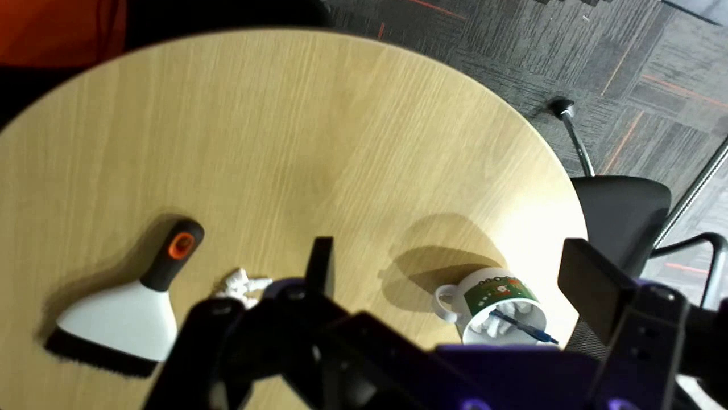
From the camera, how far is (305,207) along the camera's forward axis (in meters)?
0.52

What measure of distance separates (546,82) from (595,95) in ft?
0.56

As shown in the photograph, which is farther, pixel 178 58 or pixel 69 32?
pixel 69 32

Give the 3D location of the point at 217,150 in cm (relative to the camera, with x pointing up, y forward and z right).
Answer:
(6.3, 47.2, -16.9)

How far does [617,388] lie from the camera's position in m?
0.07

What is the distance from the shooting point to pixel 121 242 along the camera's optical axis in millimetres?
515

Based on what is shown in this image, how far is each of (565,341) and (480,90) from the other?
511 mm

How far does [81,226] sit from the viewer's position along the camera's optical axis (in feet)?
1.64

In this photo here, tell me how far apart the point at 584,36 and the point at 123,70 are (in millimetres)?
1196

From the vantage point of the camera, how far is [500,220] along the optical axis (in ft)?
1.91

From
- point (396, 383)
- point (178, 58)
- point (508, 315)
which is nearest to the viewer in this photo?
point (396, 383)

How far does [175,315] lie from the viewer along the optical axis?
0.58 meters

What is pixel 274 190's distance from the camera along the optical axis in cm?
50.4

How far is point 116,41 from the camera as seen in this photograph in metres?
0.52

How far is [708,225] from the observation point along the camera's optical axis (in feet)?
5.23

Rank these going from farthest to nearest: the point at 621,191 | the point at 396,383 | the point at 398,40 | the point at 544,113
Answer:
the point at 544,113
the point at 398,40
the point at 621,191
the point at 396,383

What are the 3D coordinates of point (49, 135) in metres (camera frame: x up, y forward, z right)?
(0.075, 0.439, -0.335)

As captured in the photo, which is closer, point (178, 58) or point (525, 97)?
point (178, 58)

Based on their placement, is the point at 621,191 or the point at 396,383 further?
the point at 621,191

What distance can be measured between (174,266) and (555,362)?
0.50m

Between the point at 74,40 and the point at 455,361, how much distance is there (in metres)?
0.59

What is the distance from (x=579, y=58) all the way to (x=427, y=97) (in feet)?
3.17

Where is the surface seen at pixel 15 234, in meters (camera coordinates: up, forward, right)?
(-0.033, 0.492, -0.414)
